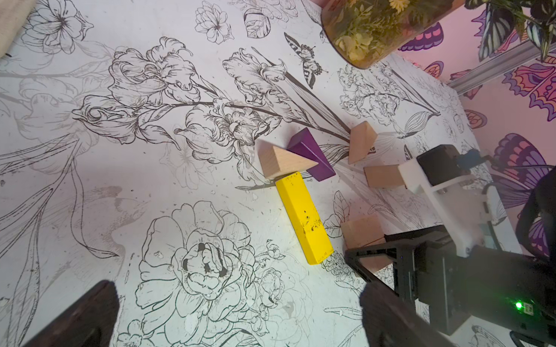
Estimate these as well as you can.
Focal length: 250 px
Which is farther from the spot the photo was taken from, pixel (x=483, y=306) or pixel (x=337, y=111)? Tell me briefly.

Looks like pixel (x=337, y=111).

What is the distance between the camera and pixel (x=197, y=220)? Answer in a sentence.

Its depth is about 224 mm.

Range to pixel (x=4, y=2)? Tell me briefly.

Approximately 164 mm.

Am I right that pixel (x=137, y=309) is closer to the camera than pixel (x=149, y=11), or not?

yes

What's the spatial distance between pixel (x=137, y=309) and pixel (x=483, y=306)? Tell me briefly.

Somewhere around 272 mm.

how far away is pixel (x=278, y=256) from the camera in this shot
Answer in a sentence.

I'd say 267 mm.

